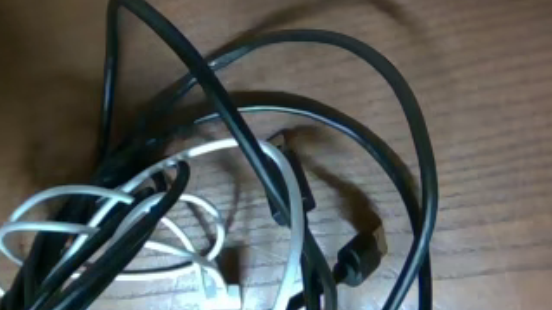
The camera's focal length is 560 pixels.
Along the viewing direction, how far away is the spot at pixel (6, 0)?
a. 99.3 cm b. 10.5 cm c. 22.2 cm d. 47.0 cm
c. 22.2 cm
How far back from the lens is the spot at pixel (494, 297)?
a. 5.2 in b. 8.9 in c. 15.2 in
b. 8.9 in
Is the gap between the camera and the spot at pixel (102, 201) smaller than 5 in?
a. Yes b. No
b. No
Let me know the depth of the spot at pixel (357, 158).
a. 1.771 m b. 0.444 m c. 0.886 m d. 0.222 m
d. 0.222 m
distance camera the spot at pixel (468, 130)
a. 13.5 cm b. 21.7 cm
b. 21.7 cm
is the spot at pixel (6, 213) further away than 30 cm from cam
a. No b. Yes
a. No
